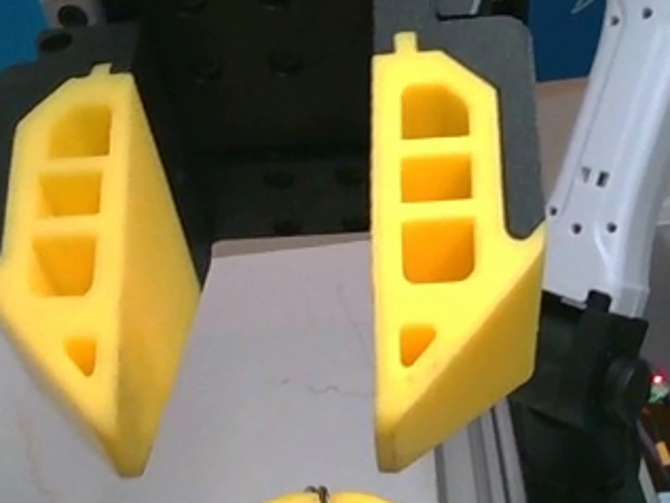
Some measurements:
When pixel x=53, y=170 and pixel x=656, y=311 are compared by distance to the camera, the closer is pixel x=53, y=170.
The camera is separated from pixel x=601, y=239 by 440 mm.
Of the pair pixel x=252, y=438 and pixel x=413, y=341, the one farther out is pixel x=252, y=438.
